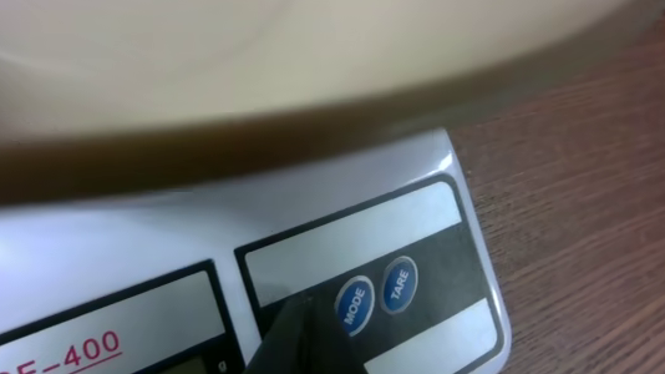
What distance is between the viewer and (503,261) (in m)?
0.150

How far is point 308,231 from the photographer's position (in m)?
0.102

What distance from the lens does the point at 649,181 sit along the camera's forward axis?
0.190 meters

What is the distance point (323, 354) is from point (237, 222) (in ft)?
0.130

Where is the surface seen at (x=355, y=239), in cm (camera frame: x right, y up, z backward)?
(0.6, -1.4, -10.7)

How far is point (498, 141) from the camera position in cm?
16.2

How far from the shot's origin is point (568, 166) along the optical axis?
0.173m

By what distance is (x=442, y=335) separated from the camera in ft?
0.377

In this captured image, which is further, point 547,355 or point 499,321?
point 547,355

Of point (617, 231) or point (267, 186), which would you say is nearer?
point (267, 186)

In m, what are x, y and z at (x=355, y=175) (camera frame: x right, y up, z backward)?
(0.006, 0.003, -0.110)

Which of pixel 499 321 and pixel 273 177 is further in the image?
pixel 499 321

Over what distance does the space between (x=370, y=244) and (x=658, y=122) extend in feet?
0.600

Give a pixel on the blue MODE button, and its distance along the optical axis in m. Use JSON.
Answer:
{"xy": [356, 302], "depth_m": 0.105}

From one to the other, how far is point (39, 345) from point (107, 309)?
13 millimetres

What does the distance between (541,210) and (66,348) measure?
16.0 centimetres

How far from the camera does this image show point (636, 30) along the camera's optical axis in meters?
0.215

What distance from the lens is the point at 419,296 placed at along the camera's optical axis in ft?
0.371
